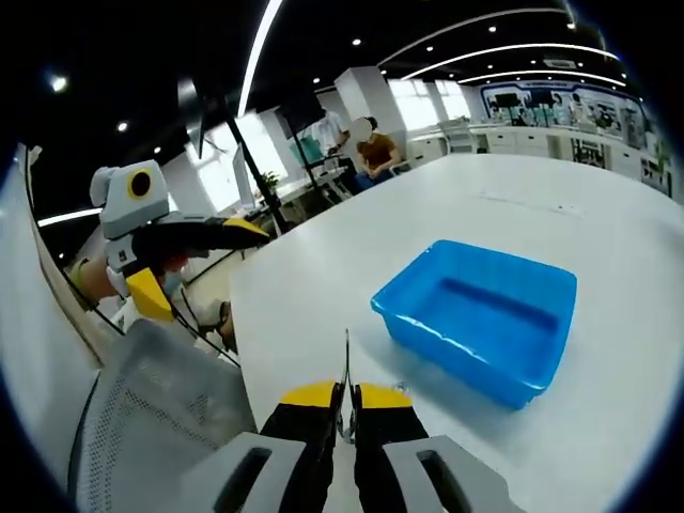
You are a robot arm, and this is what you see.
Of the pair the surface at column 381, row 398 and the surface at column 449, row 192, the one farther out is the surface at column 449, row 192.
Of the pair the surface at column 338, row 370 and the surface at column 517, row 153, the one farther out is the surface at column 517, row 153.
Of the pair the surface at column 340, row 189 and the surface at column 514, row 358, the one farther out is the surface at column 340, row 189.
